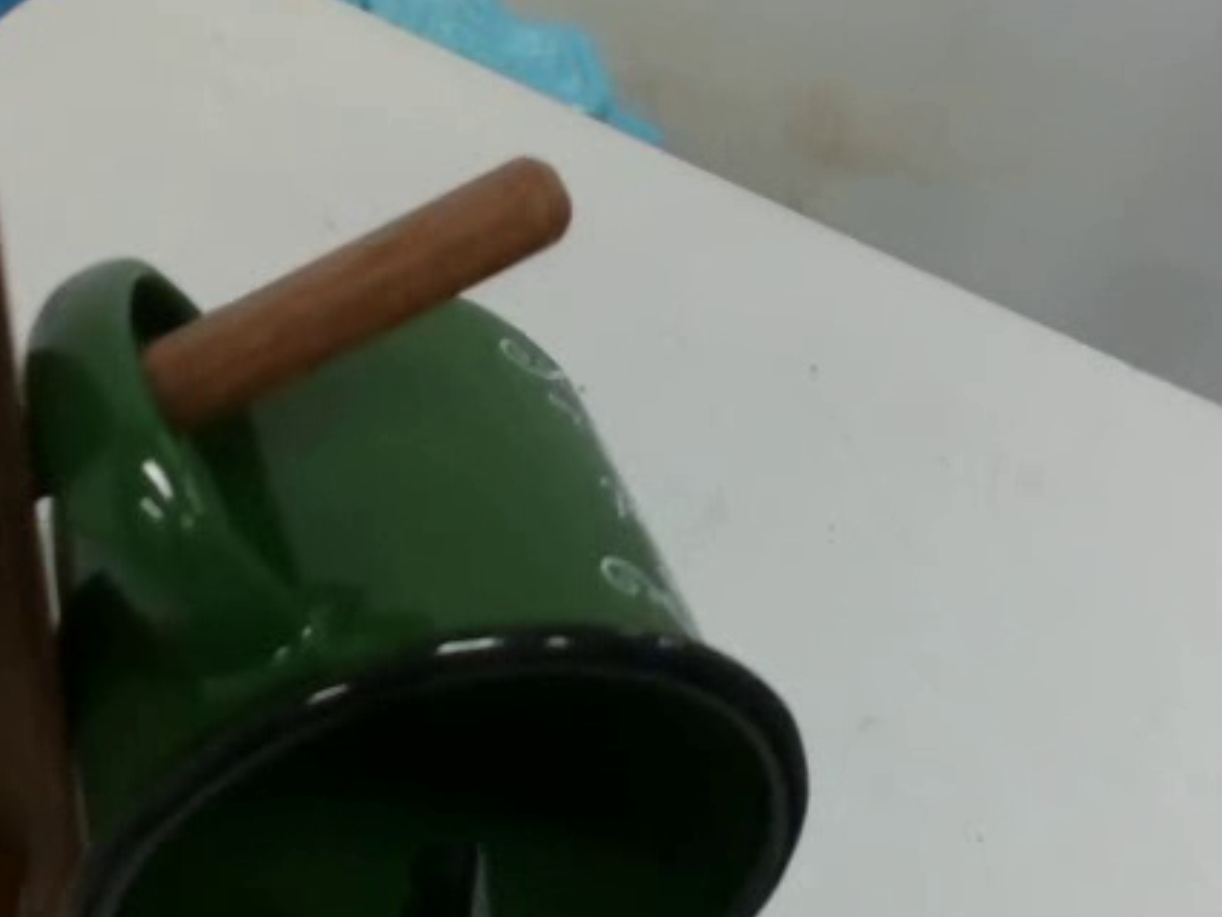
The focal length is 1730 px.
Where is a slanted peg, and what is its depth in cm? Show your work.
Pixel: (372, 271)
Opposite edges: (159, 392), (566, 189)
Apparent size = √((566 - 159)² + (392 - 189)²) = 455 px
Actual size ≈ 4.5 cm
Depth = focal length · actual size / apparent size = 1730 · 4.5 / 455 = 17.1 cm
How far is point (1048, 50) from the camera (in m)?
0.981
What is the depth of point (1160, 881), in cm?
48.0
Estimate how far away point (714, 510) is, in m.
0.537
